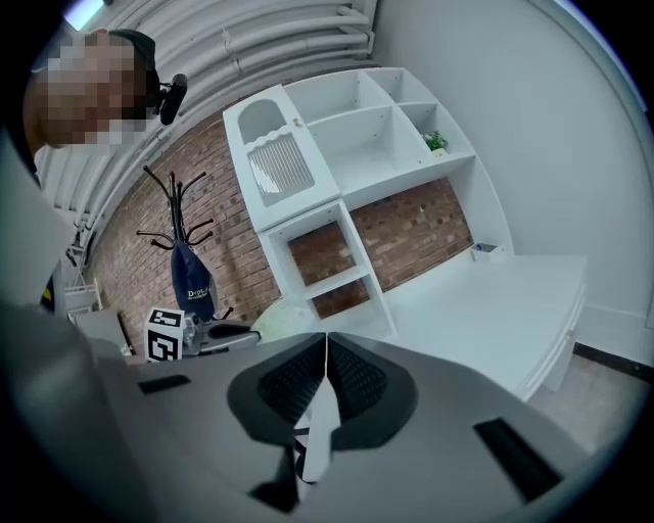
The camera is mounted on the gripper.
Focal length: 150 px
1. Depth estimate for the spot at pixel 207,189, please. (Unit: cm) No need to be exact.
The spot at pixel 207,189 sits about 83 cm away.
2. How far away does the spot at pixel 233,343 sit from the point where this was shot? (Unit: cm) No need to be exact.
Its depth is about 20 cm.
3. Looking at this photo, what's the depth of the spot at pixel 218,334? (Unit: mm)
I'd estimate 224 mm.
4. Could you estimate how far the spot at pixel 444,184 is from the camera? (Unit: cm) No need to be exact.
Estimated at 81 cm.
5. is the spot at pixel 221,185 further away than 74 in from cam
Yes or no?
no
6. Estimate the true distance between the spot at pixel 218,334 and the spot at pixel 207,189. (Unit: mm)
Best guess: 1043 mm.
